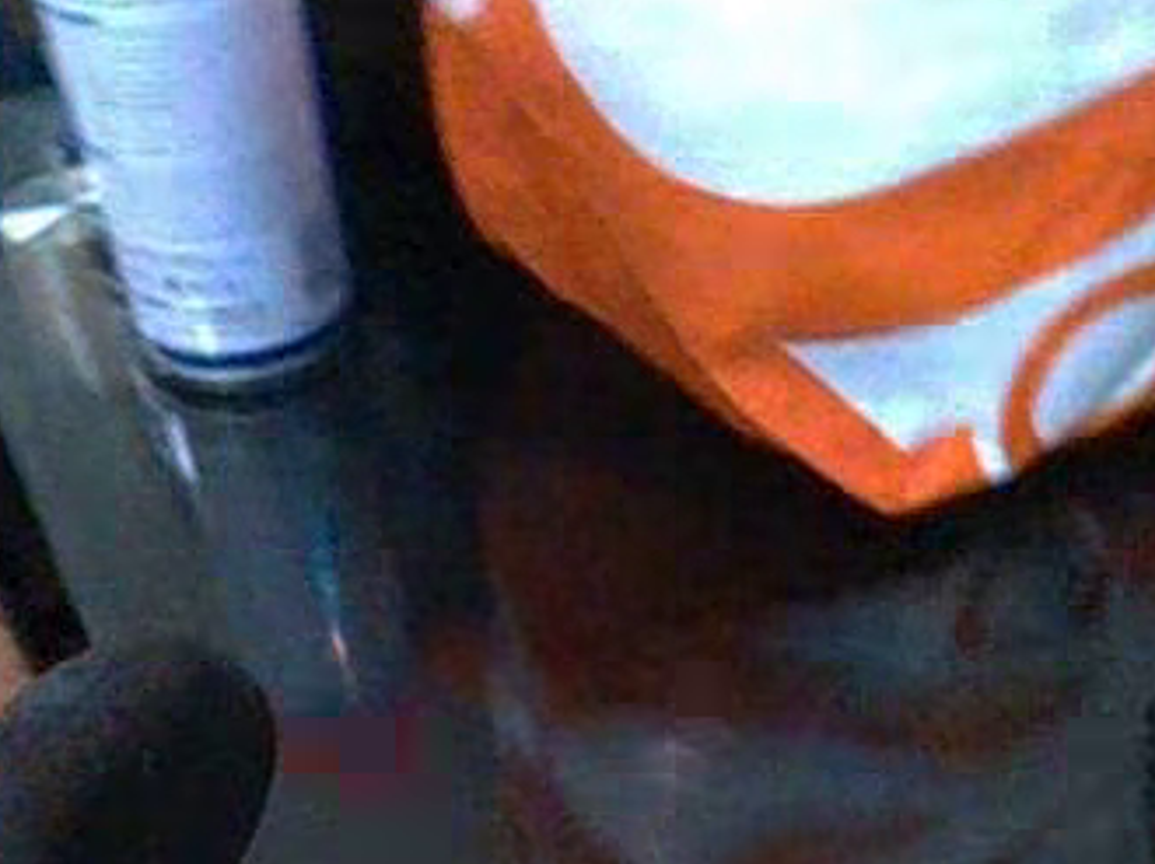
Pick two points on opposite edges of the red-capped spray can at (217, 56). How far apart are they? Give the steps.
Physical size: about 5.9 cm
Edge pixels: (56, 82), (309, 42)
Size in the image = sqrt((309 - 56)^2 + (82 - 42)^2) = 256 px
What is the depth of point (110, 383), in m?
0.398
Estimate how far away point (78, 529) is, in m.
0.363
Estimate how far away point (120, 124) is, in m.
0.330
